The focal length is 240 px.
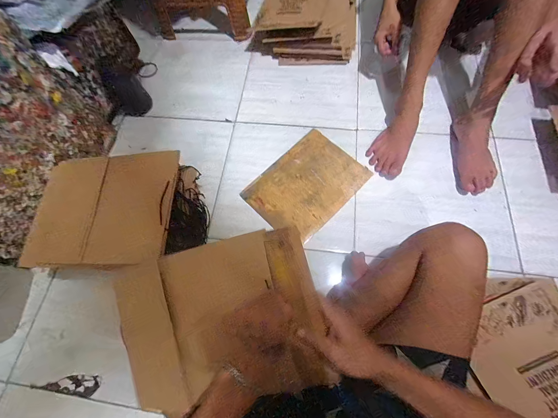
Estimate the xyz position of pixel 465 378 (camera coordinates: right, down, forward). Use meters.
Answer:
(0.295, 0.268, 0.384)

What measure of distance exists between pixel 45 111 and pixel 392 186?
914 mm

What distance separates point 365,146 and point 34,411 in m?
1.084

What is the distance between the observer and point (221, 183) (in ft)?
2.399

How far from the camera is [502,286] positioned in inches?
22.92

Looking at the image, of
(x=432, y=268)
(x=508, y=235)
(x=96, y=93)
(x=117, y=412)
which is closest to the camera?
(x=432, y=268)

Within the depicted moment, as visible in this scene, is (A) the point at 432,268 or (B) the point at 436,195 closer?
(A) the point at 432,268

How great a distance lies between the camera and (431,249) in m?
0.443

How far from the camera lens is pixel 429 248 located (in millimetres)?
446

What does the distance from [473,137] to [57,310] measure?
1.261 m

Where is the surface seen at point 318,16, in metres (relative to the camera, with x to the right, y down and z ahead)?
(0.142, -0.697, 0.881)

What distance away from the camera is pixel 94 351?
0.606 metres

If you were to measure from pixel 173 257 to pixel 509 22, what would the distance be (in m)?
1.063

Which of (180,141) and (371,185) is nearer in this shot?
(371,185)

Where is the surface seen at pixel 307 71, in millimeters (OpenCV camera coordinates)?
(106, -513, 905)

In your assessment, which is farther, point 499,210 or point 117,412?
point 499,210

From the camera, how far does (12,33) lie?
52.1cm

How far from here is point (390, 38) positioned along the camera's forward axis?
766mm

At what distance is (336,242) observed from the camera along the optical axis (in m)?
0.647

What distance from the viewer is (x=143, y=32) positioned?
96.7 centimetres

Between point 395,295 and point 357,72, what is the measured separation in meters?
0.797

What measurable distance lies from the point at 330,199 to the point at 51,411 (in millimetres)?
844

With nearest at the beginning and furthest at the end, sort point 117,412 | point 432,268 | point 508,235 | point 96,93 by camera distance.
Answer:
point 432,268 < point 117,412 < point 508,235 < point 96,93
